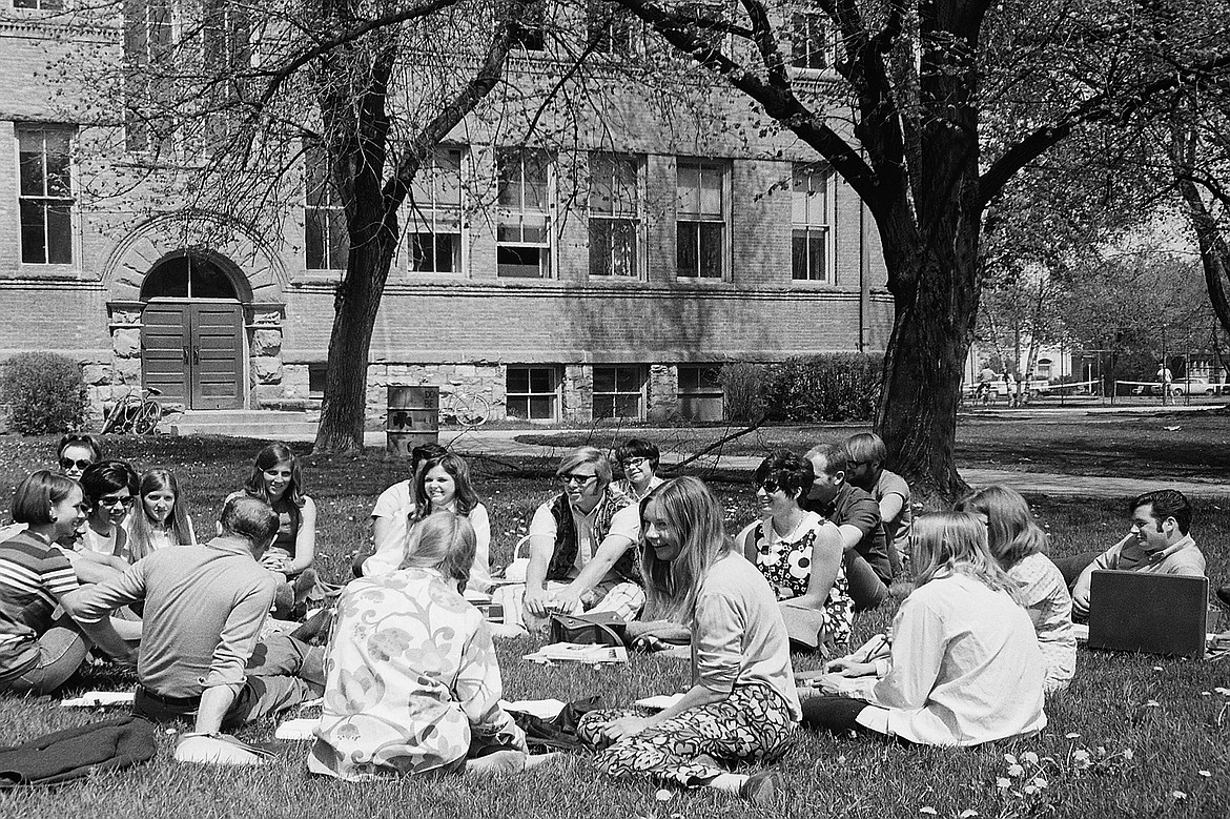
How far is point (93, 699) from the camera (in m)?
5.996
